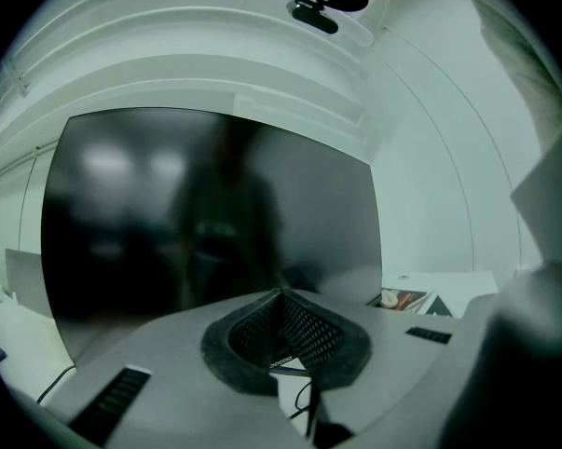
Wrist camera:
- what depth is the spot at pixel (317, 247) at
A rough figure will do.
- 21 centimetres.
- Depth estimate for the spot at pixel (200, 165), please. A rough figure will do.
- Estimated at 14 centimetres.
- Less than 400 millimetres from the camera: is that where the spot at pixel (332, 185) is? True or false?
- true
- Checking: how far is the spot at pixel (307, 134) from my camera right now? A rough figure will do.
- The spot at pixel (307, 134) sits about 72 centimetres away.
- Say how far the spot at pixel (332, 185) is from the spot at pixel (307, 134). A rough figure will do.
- About 65 centimetres apart.
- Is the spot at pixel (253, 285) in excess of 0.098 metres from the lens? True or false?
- true
